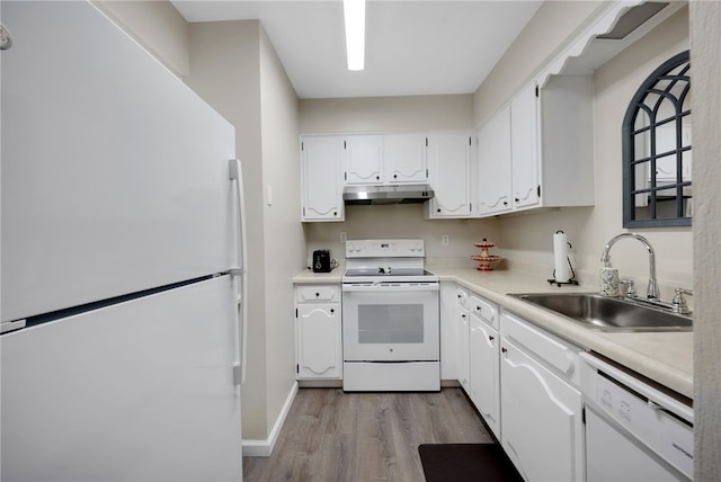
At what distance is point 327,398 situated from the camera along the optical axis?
7.84 ft

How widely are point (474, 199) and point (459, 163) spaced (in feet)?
1.21

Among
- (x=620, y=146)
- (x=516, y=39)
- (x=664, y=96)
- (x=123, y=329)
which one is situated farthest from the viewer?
(x=516, y=39)

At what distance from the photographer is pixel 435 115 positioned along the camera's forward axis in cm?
290

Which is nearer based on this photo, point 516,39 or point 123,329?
point 123,329

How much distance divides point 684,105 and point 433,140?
1758 mm

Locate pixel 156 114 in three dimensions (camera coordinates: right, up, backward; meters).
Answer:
(-0.45, 0.28, -0.67)

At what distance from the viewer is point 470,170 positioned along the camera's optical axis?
2830mm

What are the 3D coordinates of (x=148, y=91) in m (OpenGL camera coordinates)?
(-0.45, 0.32, -0.65)

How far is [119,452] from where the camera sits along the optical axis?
1.85ft

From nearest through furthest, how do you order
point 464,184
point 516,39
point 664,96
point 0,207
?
point 0,207
point 664,96
point 516,39
point 464,184

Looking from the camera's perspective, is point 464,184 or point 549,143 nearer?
point 549,143

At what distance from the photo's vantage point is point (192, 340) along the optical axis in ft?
2.62

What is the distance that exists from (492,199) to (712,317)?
2.30 m

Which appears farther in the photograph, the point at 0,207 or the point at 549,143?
the point at 549,143

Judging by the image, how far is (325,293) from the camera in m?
2.47

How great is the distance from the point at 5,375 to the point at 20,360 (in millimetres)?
23

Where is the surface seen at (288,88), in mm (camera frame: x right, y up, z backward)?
(-600, 1280, -2533)

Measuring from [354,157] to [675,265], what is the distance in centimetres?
229

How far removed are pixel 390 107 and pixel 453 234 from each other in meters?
1.41

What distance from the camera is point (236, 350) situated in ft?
3.49

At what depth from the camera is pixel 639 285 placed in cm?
149

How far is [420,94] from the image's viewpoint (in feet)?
9.42
